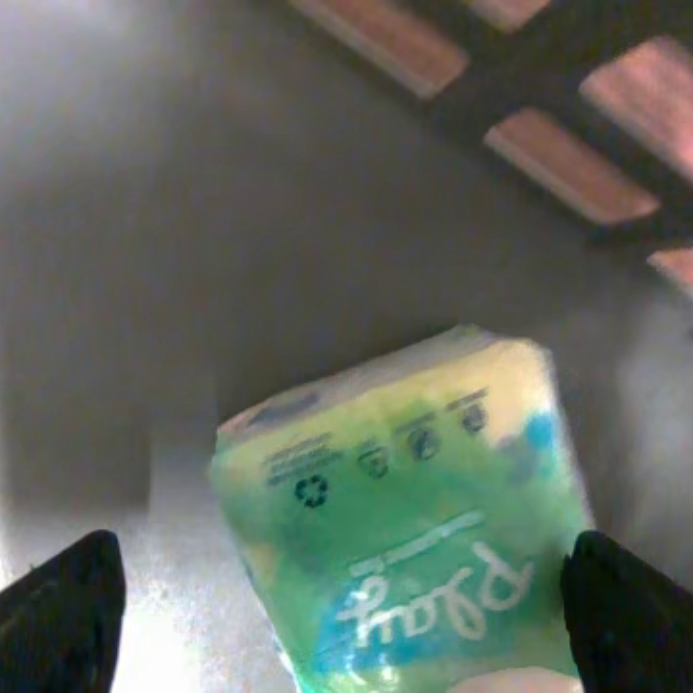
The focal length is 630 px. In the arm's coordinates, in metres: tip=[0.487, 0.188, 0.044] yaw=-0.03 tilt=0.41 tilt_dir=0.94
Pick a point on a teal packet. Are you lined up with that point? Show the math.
Teal packet: pixel (397, 482)
Going straight down, the gripper lands at: (332, 568)
Gap right in the image ≈ 0.009 m
Gap up in the image ≈ 0.013 m
Image right, in the arm's axes = (cos(yaw), sin(yaw)) = (cos(-0.03), sin(-0.03)) = (1.000, -0.030)
Image up, in the arm's axes = (-sin(yaw), cos(yaw)) = (0.030, 1.000)
Move = gap right * image right + gap up * image up = 0.009 * (1.000, -0.030) + 0.013 * (0.030, 1.000) = (0.009, 0.013) m
Goal = tip + move = (0.487, 0.188) + (0.009, 0.013) = (0.496, 0.201) m
Length of the move = sqrt(0.009^2 + 0.013^2) = 0.016 m
Lined up (within 0.02 m)? 0.016 < 0.02, so yes
